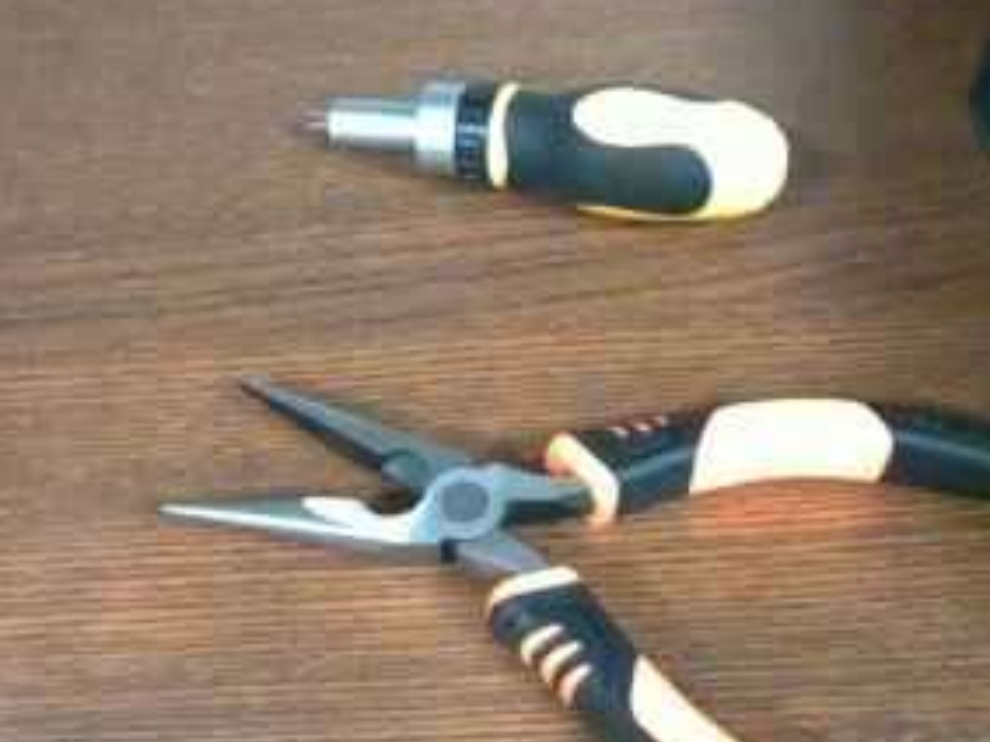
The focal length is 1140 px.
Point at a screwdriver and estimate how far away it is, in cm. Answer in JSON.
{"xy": [652, 152], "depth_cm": 25.1}
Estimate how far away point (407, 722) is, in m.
0.209
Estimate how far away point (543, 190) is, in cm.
27.0
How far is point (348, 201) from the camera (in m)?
0.282
